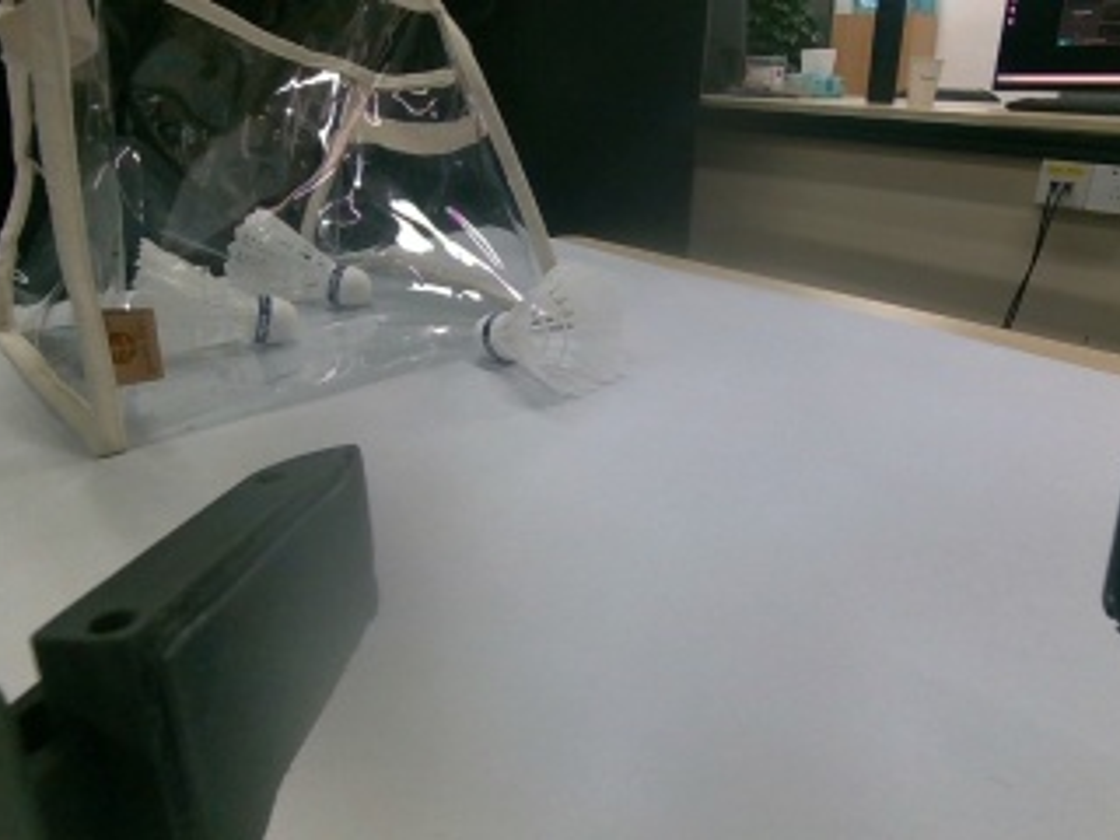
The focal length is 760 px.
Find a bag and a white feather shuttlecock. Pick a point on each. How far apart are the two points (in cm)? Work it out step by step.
Bag: at (271, 239), depth ≈ 37.1 cm
White feather shuttlecock: at (554, 337), depth ≈ 37.6 cm
Difference in the image plane ≈ 14.6 cm
Depth difference = 37.6 − 37.1 = 0.5 cm
Total distance = √(difference in the image plane² + depth difference²) = √(14.6² + 0.5²) = 14.6 cm
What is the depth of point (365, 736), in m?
0.183
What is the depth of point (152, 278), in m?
0.331
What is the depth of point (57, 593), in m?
0.228
